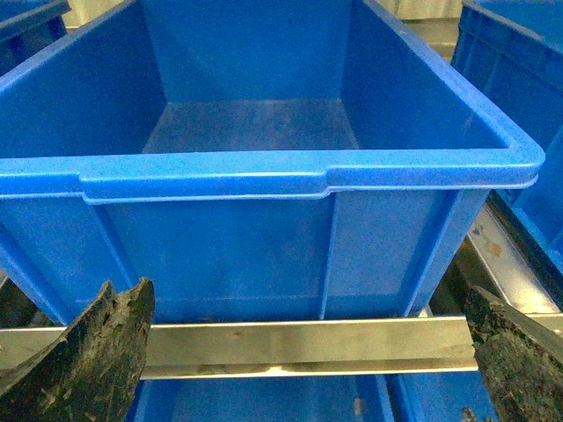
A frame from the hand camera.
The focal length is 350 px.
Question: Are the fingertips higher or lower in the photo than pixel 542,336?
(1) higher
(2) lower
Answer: 1

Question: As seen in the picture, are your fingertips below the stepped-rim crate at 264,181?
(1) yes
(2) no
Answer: 1

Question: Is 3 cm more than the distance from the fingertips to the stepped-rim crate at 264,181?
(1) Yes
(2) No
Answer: 2

